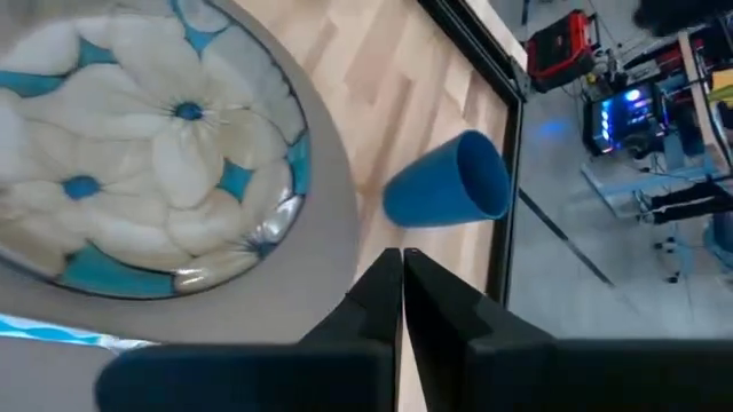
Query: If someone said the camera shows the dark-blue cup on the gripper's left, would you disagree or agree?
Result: disagree
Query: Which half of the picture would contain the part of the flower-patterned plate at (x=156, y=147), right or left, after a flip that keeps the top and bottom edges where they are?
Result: right
